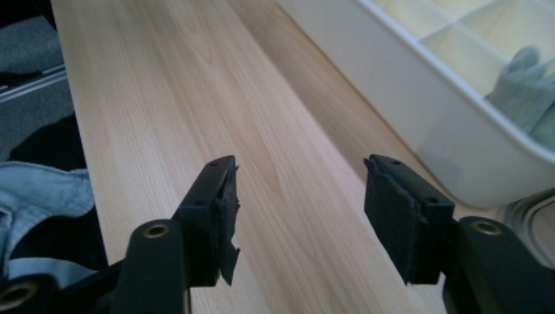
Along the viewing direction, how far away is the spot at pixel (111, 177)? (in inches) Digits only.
8.4
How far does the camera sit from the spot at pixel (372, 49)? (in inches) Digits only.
7.2
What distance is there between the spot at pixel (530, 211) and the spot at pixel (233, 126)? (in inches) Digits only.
8.2
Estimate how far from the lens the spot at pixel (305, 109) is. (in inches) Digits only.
9.0
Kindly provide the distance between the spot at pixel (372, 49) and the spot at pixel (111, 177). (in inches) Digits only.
8.1
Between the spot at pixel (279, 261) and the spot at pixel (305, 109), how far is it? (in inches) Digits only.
4.6
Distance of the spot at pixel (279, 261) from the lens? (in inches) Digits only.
7.0
